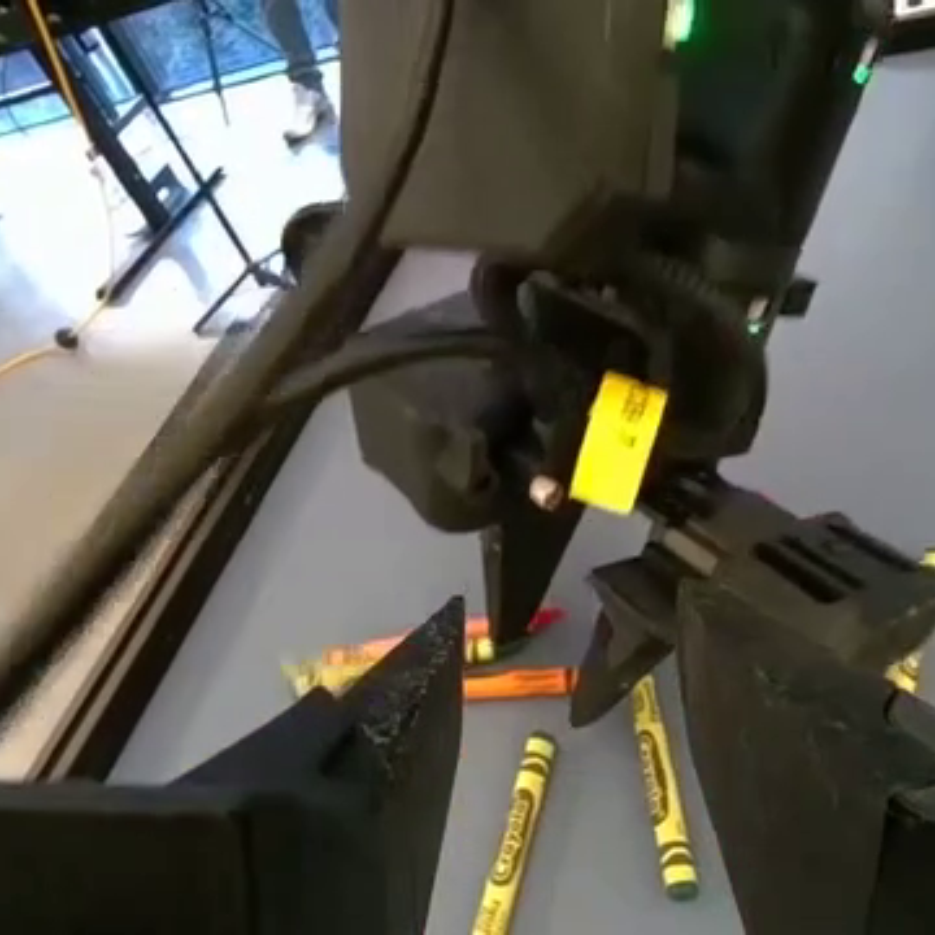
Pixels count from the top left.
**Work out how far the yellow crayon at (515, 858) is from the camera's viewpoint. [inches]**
9.7 in

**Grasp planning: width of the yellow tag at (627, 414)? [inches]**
0.6 in

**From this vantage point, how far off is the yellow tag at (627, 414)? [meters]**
0.186 m

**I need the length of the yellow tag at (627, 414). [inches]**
1.1 in

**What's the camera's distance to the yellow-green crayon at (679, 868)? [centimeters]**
22.9 cm

